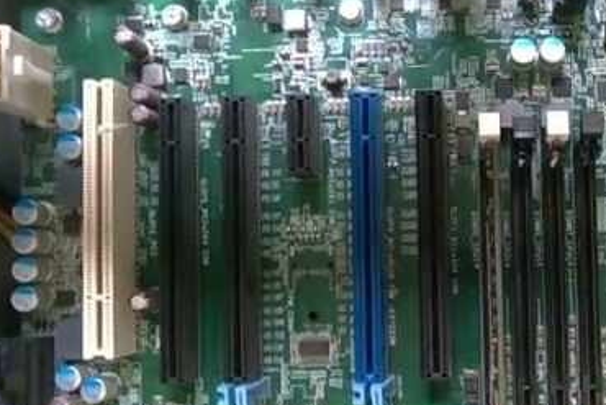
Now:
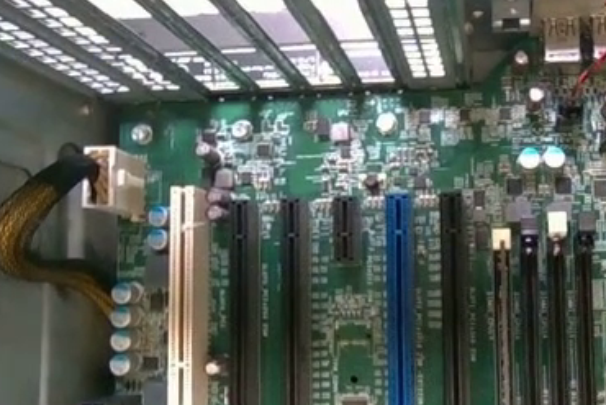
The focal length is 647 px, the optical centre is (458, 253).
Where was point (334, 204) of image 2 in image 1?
[288, 104]
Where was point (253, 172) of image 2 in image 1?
[188, 69]
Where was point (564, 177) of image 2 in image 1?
[562, 78]
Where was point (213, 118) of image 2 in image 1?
[139, 3]
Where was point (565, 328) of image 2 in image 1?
[564, 254]
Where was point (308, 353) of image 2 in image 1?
[257, 284]
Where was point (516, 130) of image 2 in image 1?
[506, 21]
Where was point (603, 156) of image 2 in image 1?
out of view
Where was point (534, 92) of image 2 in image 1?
out of view
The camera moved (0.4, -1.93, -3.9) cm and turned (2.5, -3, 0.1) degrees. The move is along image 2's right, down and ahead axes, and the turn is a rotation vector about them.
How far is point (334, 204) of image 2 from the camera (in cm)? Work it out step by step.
In image 1: (288, 104)
Lens distortion: small
With the camera's turn undone = (288, 104) rotated by (-2.5, 3, -0.1) degrees = (325, 135)
Shift in y = 135 - 204 = -69 px
Pixels from centre = 135 - 253 = -118 px
Depth = (focal length · move down - pixels from centre · move ahead) / shift = (647 · (-1.93) - (-118) · (-3.9)) / (-69) = (-1248.71 - 460.2) / (-69) = -1708.91 / (-69) = 24.8 cm
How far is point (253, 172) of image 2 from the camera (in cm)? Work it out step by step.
In image 1: (188, 69)
Lens distortion: small
With the camera's turn undone = (188, 69) rotated by (-2.5, 3, -0.1) degrees = (229, 103)
Shift in y = 103 - 172 = -69 px
Pixels from centre = 103 - 253 = -150 px
Depth = (focal length · move down - pixels from centre · move ahead) / shift = (647 · (-1.93) - (-150) · (-3.9)) / (-69) = (-1248.71 - 585) / (-69) = -1833.71 / (-69) = 26.6 cm
